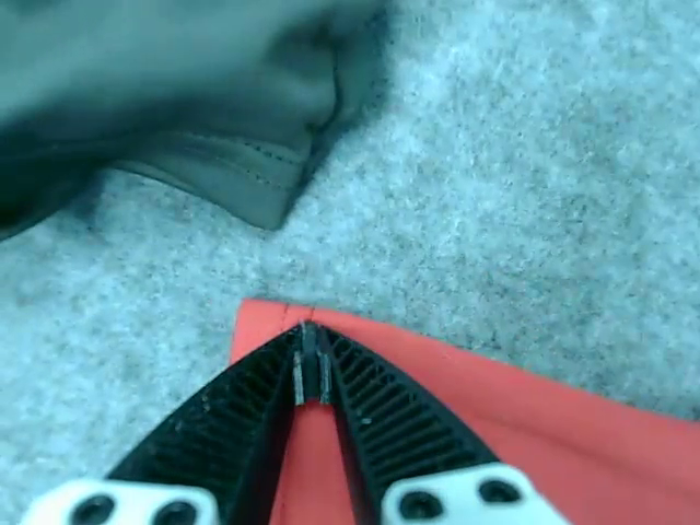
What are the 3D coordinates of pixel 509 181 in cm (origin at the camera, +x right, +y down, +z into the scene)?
(4.2, -1.8, 12.3)

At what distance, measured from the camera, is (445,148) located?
0.12m

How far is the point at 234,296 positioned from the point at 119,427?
0.135 feet

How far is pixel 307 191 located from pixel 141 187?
0.04m

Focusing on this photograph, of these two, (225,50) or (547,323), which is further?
(547,323)

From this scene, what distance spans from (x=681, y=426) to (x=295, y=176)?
0.370 feet

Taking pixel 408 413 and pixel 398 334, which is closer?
pixel 408 413

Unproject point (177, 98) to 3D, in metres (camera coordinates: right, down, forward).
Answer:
(-0.027, -0.027, 0.084)

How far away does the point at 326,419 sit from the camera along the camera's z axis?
119mm

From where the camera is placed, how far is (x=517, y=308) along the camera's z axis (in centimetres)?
12.5

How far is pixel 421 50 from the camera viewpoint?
0.12 m

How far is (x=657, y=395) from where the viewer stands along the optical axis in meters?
0.13

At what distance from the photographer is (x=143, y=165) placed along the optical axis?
0.368 feet

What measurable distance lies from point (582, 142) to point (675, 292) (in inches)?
1.79

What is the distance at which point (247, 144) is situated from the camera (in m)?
0.10

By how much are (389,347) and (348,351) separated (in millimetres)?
15

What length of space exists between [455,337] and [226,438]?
0.06 metres

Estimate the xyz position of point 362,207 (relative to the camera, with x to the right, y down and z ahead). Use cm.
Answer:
(0.6, -1.2, 12.0)

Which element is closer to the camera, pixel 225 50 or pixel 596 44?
pixel 225 50

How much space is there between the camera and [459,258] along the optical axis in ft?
0.40

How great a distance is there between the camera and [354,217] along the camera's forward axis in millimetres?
120
